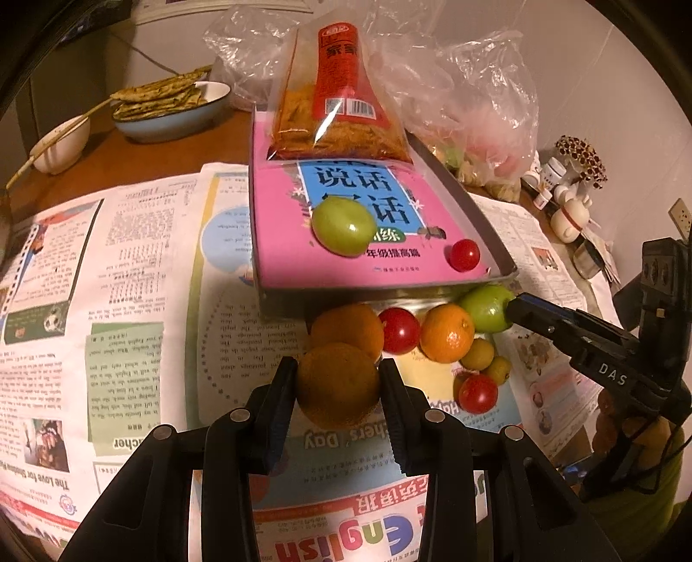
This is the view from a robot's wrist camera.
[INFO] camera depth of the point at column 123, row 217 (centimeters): 17.7
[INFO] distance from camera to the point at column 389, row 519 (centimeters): 11.4
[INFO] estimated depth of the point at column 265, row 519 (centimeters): 10.1
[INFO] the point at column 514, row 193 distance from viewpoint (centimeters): 36.4
